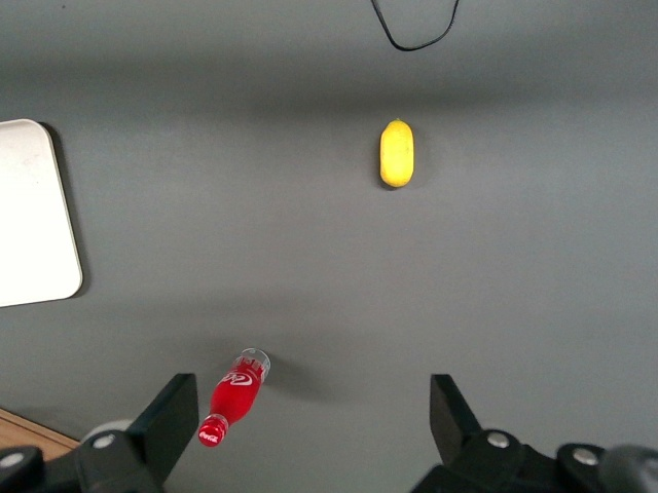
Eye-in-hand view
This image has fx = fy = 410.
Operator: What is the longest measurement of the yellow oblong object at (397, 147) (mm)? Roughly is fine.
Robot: 87mm
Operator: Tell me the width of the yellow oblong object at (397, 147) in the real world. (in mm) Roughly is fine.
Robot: 41mm
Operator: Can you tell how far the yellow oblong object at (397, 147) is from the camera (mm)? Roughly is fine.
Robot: 508mm
